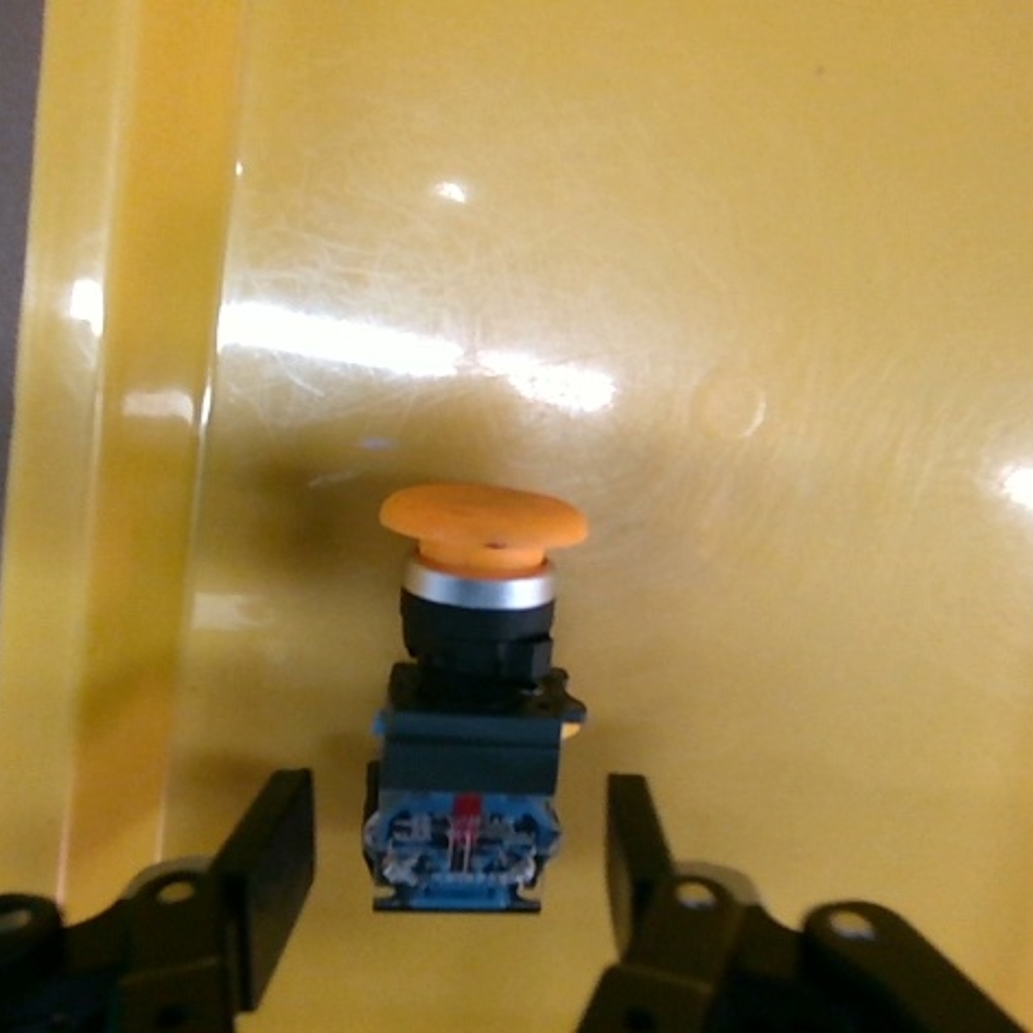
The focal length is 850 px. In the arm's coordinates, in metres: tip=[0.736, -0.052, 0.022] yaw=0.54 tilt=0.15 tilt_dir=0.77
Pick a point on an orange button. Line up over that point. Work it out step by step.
Orange button: at (467, 692)
Going straight down, the gripper lands at: (464, 819)
Offset right in the picture: about 0.002 m
Offset up in the picture: about 0.026 m
Picture right, in the arm's axes = (cos(yaw), sin(yaw)) = (cos(0.54), sin(0.54)) = (0.858, 0.514)
Picture up, in the arm's axes = (-sin(yaw), cos(yaw)) = (-0.514, 0.858)
Move = offset right * picture right + offset up * picture up = 0.002 * (0.858, 0.514) + 0.026 * (-0.514, 0.858) = (-0.012, 0.023) m
Target = tip + move = (0.736, -0.052) + (-0.012, 0.023) = (0.724, -0.029) m
Distance to move = sqrt((-0.012)^2 + 0.023^2) = 0.026 m
Already lined up (within 0.02 m)? 0.026 >= 0.02, so no
